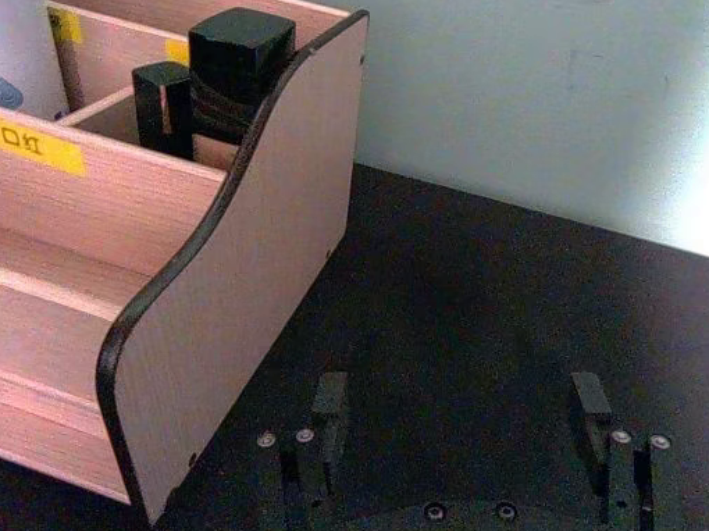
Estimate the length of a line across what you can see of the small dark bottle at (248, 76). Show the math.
Real size ~ 3.1 cm
Opposite edges: (191, 76), (280, 76)
Size in the image = 280 - 191 = 89 px
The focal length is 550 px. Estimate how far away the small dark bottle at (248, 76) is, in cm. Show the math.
Distance = focal length * real size / size in the image = 550 * 3.1 / 89 = 19.2 cm
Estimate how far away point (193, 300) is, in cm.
17.4
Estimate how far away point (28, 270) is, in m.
0.217
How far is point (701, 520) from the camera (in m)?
0.236
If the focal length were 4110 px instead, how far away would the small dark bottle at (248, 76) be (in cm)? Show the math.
Distance = focal length * real size / size in the image = 4110 * 3.1 / 89 = 143.2 cm
